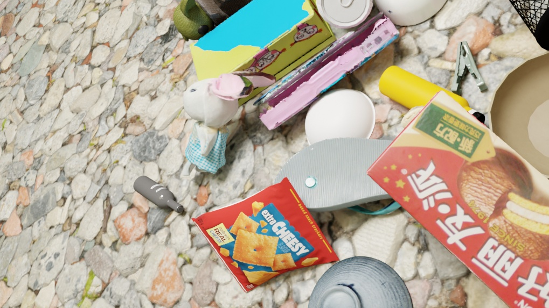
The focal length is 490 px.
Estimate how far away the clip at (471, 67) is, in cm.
64.0
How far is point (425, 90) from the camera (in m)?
0.609
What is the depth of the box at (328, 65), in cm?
71.3
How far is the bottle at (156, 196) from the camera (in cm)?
79.4
